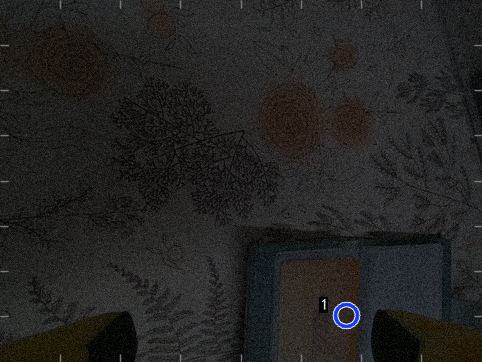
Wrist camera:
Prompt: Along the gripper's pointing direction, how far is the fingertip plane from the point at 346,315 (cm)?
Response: The point at 346,315 is 6.7 cm ahead.

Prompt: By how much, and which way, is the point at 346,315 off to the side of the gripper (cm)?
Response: That's 5.3 cm to the right.

